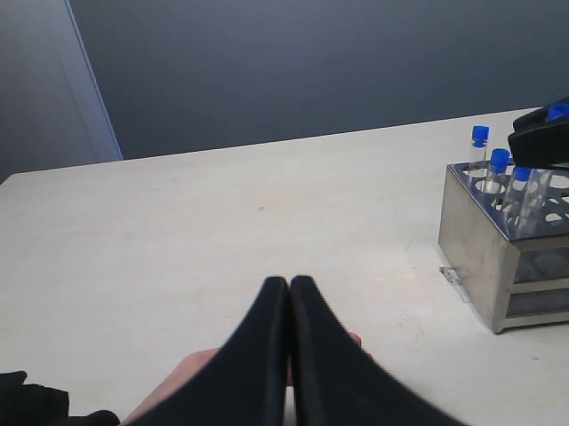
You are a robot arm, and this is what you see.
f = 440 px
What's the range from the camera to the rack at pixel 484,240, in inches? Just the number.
13.6
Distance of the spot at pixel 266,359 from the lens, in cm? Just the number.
7.7
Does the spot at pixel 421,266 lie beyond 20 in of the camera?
no
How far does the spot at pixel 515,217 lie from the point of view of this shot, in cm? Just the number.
33.2
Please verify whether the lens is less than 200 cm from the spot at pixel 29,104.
yes
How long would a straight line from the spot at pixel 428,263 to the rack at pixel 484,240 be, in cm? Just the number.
9.6
